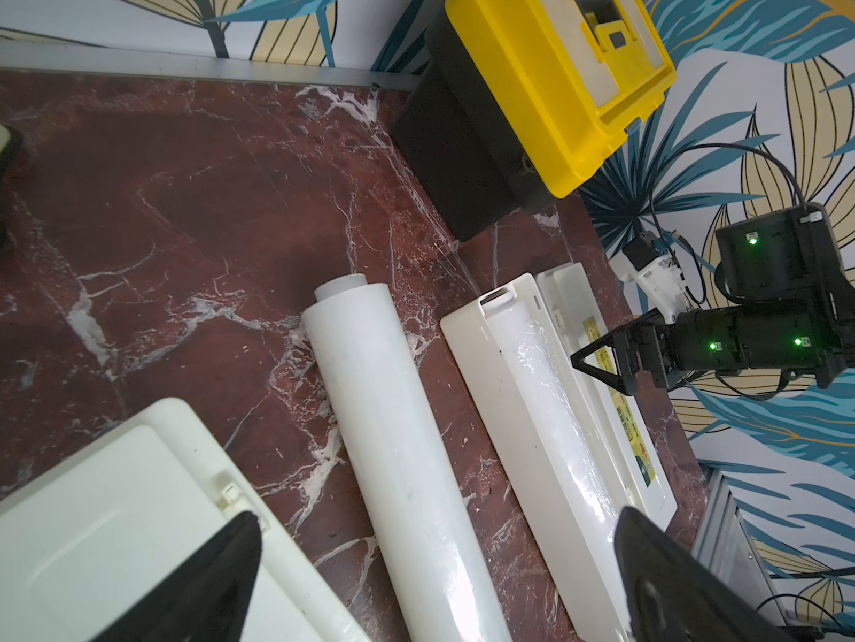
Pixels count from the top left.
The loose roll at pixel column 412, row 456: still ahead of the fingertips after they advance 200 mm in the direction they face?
No.
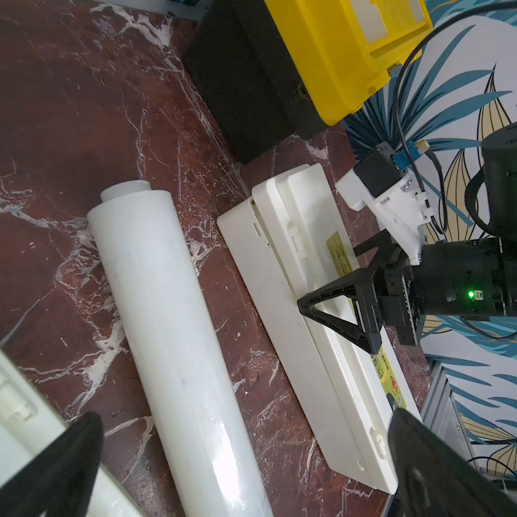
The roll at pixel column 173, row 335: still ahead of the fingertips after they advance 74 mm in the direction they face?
Yes.
